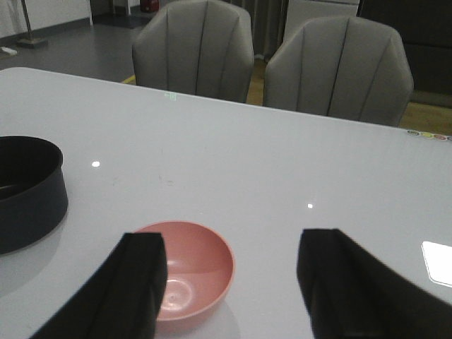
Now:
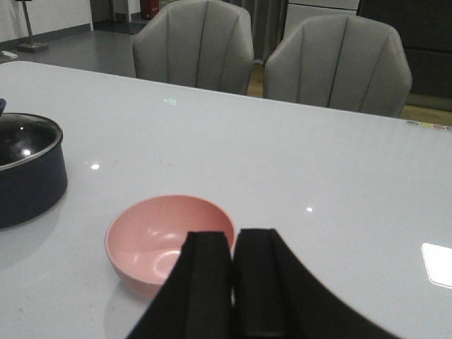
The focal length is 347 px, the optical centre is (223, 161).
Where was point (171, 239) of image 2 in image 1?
[171, 266]
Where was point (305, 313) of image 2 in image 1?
on the gripper
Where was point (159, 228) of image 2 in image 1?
hidden
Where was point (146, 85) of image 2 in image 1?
[146, 92]
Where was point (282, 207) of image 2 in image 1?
[281, 228]
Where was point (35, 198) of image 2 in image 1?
[35, 223]
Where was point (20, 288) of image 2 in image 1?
[22, 319]
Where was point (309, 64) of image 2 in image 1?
[310, 67]
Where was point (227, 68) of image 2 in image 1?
[227, 70]
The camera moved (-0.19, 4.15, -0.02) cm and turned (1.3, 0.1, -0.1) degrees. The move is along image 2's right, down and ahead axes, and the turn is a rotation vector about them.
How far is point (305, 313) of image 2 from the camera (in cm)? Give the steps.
In image 1: it moves with the camera, so can't triangulate
Depth ≈ 7.1 cm
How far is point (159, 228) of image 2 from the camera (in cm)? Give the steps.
In image 1: hidden, so can't triangulate
Depth ≈ 41.2 cm
